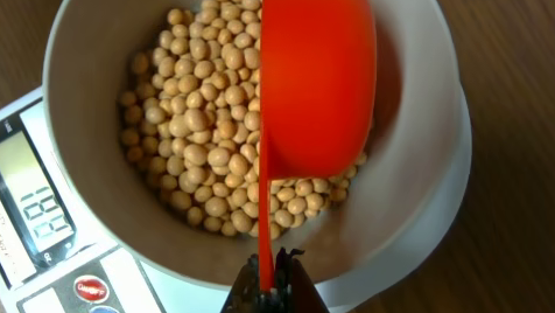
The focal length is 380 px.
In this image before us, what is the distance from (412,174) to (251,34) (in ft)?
0.26

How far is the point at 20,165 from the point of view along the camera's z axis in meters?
0.16

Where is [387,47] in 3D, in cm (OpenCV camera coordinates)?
(3.9, -3.9, 13.8)

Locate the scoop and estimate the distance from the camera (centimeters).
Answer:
[317, 67], 9.0 centimeters

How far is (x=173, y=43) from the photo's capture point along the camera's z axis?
0.14 m

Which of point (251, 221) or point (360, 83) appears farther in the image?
point (251, 221)

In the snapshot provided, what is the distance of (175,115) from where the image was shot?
0.448ft

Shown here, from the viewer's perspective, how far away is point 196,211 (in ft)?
0.44

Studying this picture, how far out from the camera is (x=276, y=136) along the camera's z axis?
9.4 centimetres

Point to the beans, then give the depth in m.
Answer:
[189,125], 0.133 m

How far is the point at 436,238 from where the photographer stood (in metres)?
0.16

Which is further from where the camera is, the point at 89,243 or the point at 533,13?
the point at 533,13

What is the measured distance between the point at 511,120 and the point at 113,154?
199 millimetres

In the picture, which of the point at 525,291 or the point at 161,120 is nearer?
the point at 161,120

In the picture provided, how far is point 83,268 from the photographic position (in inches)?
6.18

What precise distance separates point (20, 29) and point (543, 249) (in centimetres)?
29.1

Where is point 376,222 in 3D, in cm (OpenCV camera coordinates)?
(3.1, 2.1, 12.0)

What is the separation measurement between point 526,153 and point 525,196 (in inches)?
0.91

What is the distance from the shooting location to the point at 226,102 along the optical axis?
13.8cm
